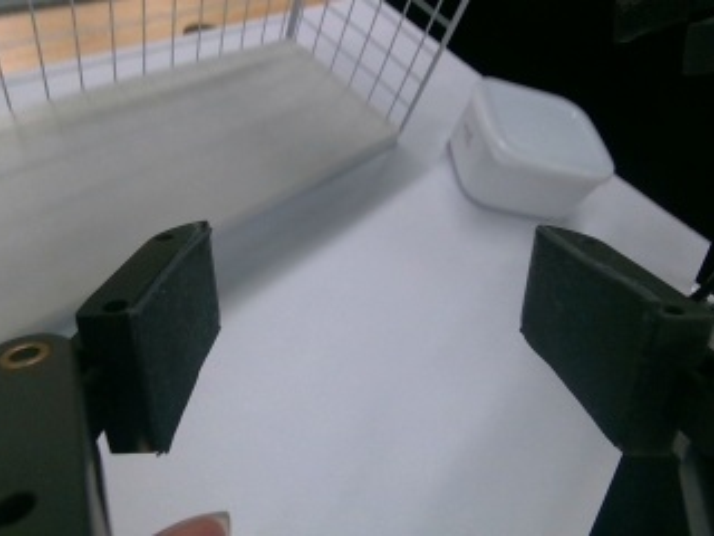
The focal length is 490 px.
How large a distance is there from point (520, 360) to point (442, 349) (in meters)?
0.062

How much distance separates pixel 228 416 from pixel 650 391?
22.3 centimetres

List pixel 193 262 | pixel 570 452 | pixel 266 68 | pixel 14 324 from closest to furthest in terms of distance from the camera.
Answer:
pixel 193 262 → pixel 14 324 → pixel 570 452 → pixel 266 68

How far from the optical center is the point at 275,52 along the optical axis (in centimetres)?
45.2

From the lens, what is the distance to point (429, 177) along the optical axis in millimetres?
441

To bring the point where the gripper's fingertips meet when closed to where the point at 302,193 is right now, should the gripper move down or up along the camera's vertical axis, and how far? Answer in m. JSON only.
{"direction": "up", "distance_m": 0.054}

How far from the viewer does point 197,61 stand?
15.95 inches

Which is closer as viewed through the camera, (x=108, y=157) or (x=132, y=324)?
(x=132, y=324)

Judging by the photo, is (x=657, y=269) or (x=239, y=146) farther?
(x=657, y=269)

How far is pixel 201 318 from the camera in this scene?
0.318 feet

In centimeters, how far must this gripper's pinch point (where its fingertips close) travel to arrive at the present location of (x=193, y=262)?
3.6

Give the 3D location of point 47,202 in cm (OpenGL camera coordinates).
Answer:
(-18.5, 4.0, -28.2)

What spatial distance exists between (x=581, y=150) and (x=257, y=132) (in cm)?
27.4

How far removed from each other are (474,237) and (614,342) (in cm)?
33.8

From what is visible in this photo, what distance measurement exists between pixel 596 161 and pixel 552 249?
0.372 metres

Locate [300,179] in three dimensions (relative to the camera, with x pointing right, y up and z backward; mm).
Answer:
(-43, 66, -365)

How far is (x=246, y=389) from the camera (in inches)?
10.68

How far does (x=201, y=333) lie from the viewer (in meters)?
0.097

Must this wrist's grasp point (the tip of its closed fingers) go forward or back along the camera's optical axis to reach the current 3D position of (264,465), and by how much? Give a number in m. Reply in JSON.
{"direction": "forward", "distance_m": 0.143}

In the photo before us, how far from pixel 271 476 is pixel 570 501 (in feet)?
0.603

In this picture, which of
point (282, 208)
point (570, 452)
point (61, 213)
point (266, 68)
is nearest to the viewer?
point (61, 213)

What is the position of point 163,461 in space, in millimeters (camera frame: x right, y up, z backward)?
(-96, -96, -236)

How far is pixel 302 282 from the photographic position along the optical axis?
32.7cm

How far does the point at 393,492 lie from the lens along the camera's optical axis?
265 millimetres

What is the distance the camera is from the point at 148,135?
0.339 metres

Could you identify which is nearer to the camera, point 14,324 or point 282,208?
point 14,324

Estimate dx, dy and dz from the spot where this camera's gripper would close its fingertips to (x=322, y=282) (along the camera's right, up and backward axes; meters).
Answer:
(-0.025, -0.015, -0.225)
